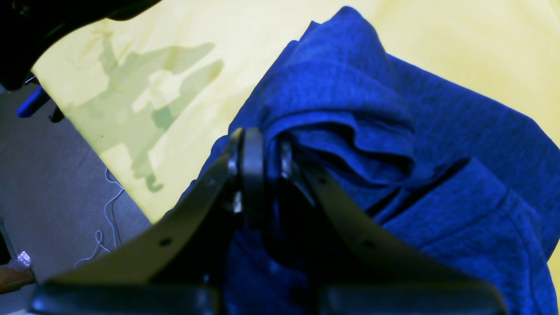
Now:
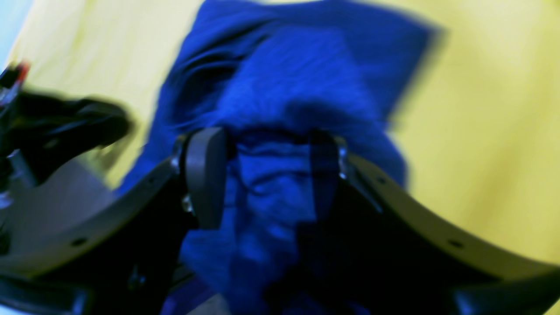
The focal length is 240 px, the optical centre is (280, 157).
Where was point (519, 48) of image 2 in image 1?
out of view
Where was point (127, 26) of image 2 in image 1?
[172, 21]
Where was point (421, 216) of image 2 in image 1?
on the gripper
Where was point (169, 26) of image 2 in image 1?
[231, 41]
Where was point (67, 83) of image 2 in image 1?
[80, 67]
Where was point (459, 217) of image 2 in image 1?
out of view
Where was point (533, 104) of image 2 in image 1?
out of view
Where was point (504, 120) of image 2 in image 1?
out of view
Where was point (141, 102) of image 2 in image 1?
[179, 125]
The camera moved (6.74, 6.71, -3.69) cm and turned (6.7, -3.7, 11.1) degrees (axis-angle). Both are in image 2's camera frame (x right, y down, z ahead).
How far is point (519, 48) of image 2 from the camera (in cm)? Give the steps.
Match in image 1: out of view, so can't triangulate
Estimated depth ≈ 13.3 cm
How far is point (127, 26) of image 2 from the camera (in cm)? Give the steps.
Match in image 1: (172, 21)
Lens distortion: small
Corrected for the turn = (172, 21) rotated by (-6.7, 3.7, -11.1) degrees = (175, 79)
Shift in y = 79 − 26 = 53 px
Pixels from centre = 79 − 157 = -78 px
Depth = (focal length × move down − pixels from centre × move ahead) / shift = (240 × 6.71 − (-78) × (-3.69)) / 53 = (1610.4 − 287.82) / 53 = 1322.58 / 53 = 25.0 cm
